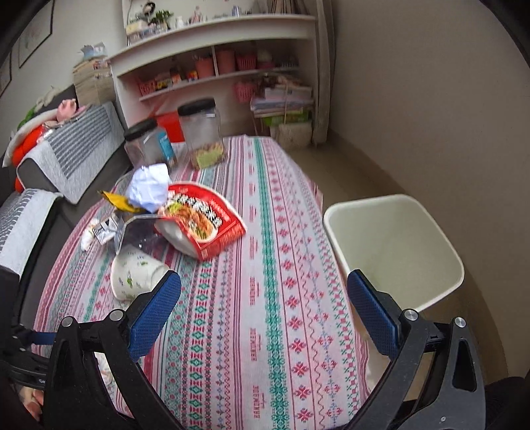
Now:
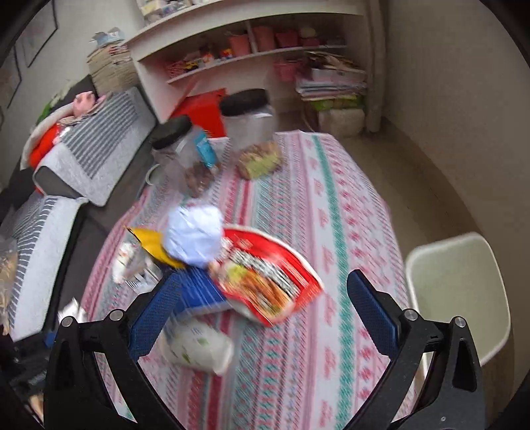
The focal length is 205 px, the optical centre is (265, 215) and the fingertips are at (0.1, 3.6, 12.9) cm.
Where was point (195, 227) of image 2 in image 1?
[150, 176]
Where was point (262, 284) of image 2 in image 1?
[193, 213]
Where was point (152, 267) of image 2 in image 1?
[115, 217]
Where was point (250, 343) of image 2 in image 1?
[185, 278]
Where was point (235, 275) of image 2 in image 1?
[173, 208]
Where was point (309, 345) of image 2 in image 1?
[235, 273]
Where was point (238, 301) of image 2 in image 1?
[172, 223]
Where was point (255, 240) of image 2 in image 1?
[191, 188]
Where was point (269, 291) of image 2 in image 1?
[198, 219]
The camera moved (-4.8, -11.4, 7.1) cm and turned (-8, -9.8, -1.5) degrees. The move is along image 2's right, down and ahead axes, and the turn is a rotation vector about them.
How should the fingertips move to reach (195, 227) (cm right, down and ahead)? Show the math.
In image 1: (150, 176)
Lens distortion: too large to triangulate
Depth ≈ 21.2 cm
Right of the camera ≈ -7.5 cm
Down from the camera ≈ 1.2 cm
Offset = (right, down, depth) − fingertips = (-7.5, 1.2, 21.2) − (0.1, 3.6, 12.9) = (-7.6, -2.4, 8.3) cm
Between the fingers? no
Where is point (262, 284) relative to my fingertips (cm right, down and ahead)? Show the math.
In image 1: (193, 213)
Lens distortion: small
With the camera's turn undone = (193, 213) rotated by (8, 9.8, 1.5) degrees = (230, 183)
Parallax in y = 183 − 284 = -101 px
Pixels from centre = 183 − 215 = -32 px
Depth = (focal length × move down − pixels from centre × move ahead) / parallax = (205 × (-11.4) − (-32) × 7.1) / (-101) = (-2337 − (-227.2)) / (-101) = -2109.8 / (-101) = 20.9 cm
Right of the camera ≈ -0.3 cm
Down from the camera ≈ 7.3 cm
Offset = (right, down, depth) − fingertips = (-0.3, 7.3, 20.9) − (0.1, 3.6, 12.9) = (-0.4, 3.7, 8.0) cm
Between the fingers? no
